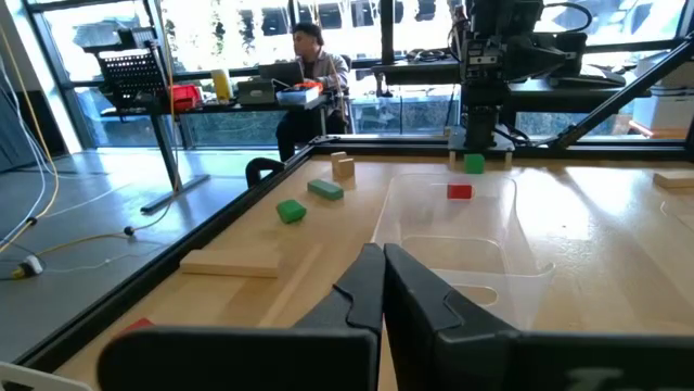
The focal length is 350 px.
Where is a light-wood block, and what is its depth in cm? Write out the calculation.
Pixel: (249, 262)
Edge pixels: (181, 261), (279, 261)
Apparent span = 279 - 181 = 98 px
True span ≈ 11.9 cm
Depth = focal length × true span / apparent span = 350 × 11.9 / 98 = 42.5 cm
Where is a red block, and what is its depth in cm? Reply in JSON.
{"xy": [459, 190], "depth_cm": 42.2}
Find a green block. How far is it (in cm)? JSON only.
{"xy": [326, 189], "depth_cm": 58.3}
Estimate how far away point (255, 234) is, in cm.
49.1
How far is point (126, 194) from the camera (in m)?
3.182
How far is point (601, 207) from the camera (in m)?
0.485
